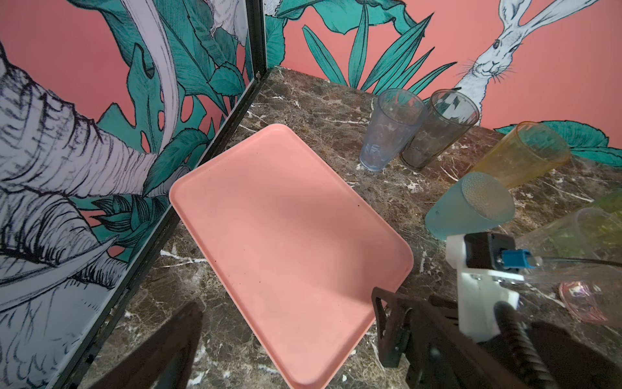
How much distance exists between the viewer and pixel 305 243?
37.9 centimetres

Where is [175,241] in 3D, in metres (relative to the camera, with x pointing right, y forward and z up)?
(-0.213, 0.360, -0.083)

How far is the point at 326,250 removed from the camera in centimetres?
37.8

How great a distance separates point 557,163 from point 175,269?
2.005 ft

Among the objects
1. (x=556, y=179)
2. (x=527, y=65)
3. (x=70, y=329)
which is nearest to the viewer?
(x=70, y=329)

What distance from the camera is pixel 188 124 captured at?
420 millimetres

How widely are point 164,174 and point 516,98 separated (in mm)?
780

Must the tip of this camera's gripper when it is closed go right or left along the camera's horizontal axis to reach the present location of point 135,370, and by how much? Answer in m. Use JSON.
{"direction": "left", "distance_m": 0.047}

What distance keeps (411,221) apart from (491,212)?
0.418 feet

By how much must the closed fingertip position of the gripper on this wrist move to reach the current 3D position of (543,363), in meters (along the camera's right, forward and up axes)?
(0.117, 0.012, -0.029)

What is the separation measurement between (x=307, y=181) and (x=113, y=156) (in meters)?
0.302

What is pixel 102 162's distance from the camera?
10.94 inches

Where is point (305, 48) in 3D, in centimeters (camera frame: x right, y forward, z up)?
(0.5, 56.1, 33.3)

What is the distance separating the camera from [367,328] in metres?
0.320

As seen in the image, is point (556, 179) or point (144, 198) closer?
point (144, 198)

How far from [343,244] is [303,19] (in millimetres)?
483

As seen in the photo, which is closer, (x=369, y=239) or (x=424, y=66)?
(x=369, y=239)

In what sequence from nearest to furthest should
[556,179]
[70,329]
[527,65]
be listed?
[70,329]
[527,65]
[556,179]

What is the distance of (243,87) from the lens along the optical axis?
60.0cm

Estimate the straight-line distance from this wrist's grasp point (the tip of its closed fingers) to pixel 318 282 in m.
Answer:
0.275

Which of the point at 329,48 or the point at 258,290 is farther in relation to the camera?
the point at 329,48

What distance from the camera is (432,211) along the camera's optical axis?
0.396 meters

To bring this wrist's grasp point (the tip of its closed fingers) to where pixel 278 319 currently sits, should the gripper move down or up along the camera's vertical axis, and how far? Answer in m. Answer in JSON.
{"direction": "down", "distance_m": 0.130}

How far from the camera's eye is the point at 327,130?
511 millimetres

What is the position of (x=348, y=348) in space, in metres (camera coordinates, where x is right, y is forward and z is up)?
(0.063, 0.314, -0.216)

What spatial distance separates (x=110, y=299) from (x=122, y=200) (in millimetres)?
161

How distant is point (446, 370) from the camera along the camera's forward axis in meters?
0.076
